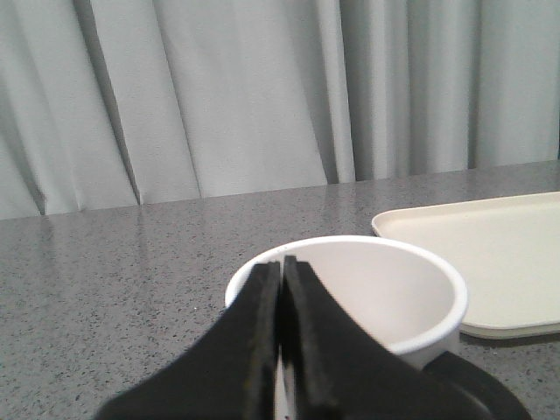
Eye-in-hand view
white mug pixel = (385, 294)
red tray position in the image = Not in view.
